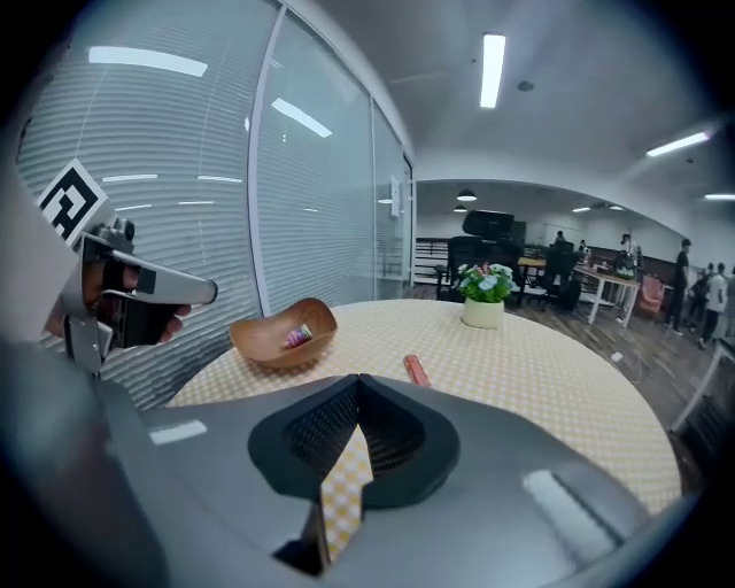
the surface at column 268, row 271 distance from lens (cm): 61
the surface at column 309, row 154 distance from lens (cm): 68
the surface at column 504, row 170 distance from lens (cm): 212
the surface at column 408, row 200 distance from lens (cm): 257
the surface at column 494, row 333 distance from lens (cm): 41
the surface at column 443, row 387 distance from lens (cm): 27
